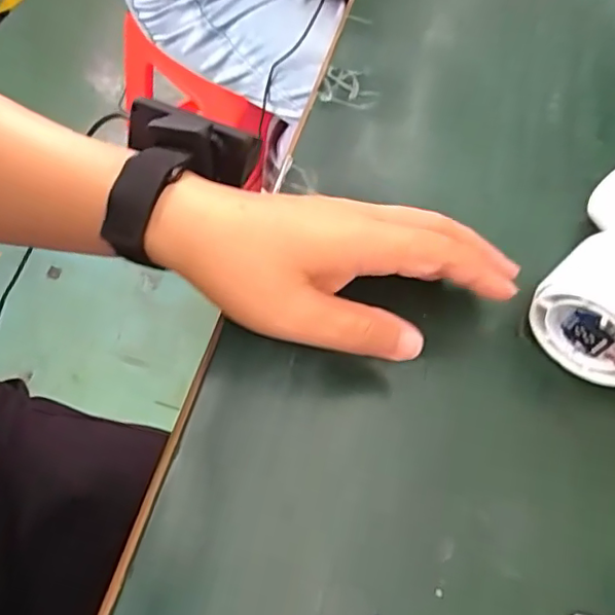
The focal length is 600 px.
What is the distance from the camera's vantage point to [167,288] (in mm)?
1134

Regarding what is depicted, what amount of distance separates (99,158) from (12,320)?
0.927 meters

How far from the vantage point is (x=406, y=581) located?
262 mm

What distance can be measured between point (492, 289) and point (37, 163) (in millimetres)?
237

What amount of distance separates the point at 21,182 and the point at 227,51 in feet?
1.475

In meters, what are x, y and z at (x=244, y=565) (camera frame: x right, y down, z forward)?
(-0.027, 0.104, 0.257)

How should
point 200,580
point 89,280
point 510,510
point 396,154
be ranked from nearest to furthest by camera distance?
point 200,580 < point 510,510 < point 396,154 < point 89,280

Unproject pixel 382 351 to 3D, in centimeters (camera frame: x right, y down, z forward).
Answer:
(3.2, 1.8, 27.4)

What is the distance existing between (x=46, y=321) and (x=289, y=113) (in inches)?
26.73

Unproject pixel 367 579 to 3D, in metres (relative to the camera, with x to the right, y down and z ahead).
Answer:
(0.023, 0.109, 0.260)

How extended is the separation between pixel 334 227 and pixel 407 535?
0.445 feet

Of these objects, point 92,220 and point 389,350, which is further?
point 92,220

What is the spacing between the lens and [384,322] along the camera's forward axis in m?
0.268

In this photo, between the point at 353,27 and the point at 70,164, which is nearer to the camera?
the point at 70,164

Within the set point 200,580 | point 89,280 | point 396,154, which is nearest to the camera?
point 200,580

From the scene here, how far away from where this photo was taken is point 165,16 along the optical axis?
0.693 m

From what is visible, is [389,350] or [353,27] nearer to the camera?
[389,350]

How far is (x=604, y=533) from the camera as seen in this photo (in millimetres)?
288

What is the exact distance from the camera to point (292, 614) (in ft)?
0.822

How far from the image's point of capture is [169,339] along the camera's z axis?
111.4cm

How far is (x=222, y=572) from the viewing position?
255 millimetres

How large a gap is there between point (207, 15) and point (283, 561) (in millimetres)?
607

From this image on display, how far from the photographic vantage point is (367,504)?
275 mm
